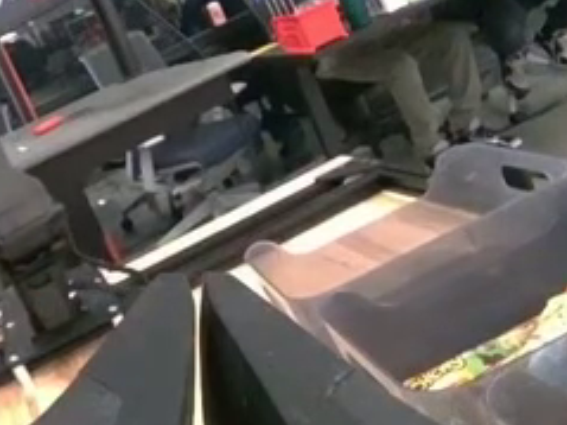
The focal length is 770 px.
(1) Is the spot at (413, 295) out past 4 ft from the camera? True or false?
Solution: false
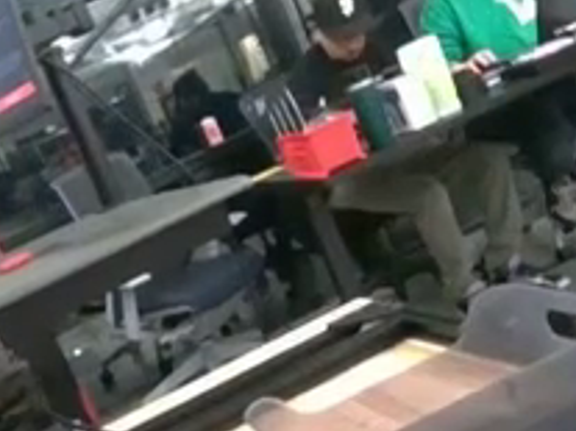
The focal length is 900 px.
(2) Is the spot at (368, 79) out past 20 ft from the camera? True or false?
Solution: false
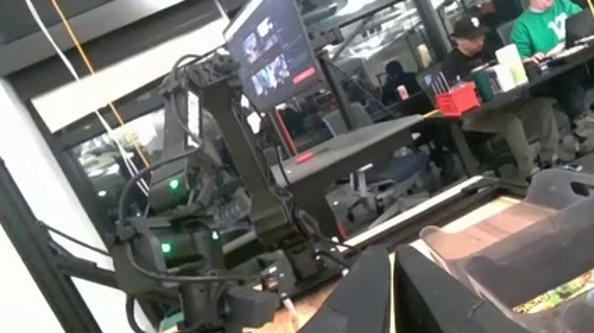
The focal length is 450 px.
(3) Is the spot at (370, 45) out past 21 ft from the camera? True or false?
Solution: false
